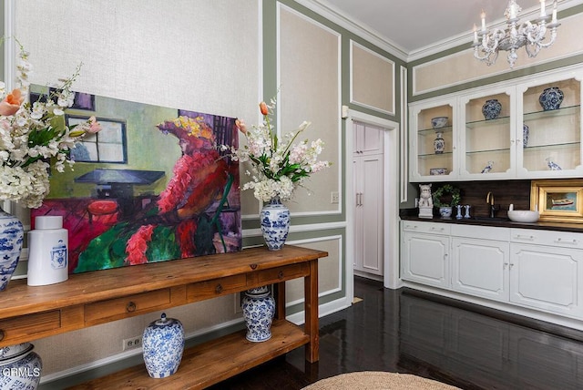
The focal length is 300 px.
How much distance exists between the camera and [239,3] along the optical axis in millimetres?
2449

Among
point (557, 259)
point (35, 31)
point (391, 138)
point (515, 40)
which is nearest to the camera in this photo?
point (35, 31)

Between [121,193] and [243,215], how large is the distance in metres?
0.93

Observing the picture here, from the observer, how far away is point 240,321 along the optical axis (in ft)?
8.00

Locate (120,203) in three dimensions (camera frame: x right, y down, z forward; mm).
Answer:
(-1045, 53, 1838)

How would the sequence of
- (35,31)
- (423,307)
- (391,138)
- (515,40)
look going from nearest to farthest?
(35,31) < (515,40) < (423,307) < (391,138)

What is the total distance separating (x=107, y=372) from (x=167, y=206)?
1064 millimetres

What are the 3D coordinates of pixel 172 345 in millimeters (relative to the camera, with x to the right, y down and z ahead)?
(-668, 847, 1688)

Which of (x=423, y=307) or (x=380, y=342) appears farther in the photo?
(x=423, y=307)

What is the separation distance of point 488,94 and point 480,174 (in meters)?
0.94

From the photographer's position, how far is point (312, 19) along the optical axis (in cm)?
300

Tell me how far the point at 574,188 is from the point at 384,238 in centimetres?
205

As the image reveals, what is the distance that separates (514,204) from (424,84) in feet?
6.20

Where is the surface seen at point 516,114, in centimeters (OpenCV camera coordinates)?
(249, -89, 331)

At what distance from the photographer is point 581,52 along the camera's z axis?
2.94 meters

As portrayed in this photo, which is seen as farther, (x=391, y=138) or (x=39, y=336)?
(x=391, y=138)

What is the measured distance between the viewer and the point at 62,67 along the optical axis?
1712mm

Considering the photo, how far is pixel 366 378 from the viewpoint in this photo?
2.04m

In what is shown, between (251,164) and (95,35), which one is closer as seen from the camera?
(95,35)

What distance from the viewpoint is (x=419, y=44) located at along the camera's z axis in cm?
394

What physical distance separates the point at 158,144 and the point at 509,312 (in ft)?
12.4

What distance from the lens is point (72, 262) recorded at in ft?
5.37

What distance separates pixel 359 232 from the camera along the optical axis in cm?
462
